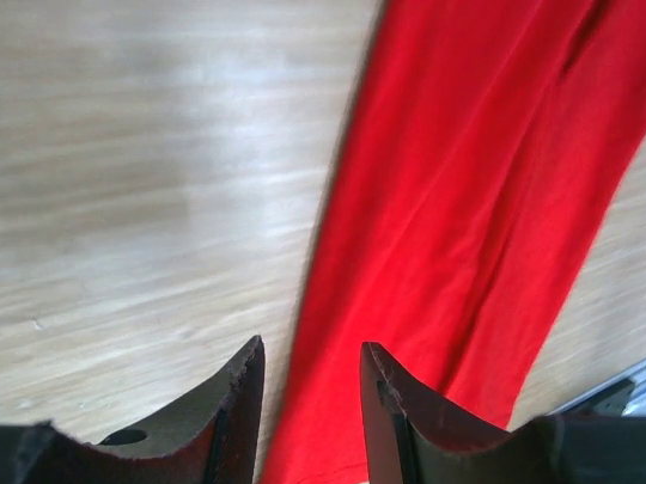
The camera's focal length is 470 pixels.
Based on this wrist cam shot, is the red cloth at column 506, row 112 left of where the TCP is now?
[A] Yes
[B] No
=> B
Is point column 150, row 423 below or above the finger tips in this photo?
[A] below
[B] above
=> A
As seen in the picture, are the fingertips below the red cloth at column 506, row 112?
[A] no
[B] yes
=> B
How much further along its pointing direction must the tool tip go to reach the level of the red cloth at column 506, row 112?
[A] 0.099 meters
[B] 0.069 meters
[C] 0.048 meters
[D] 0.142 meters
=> D
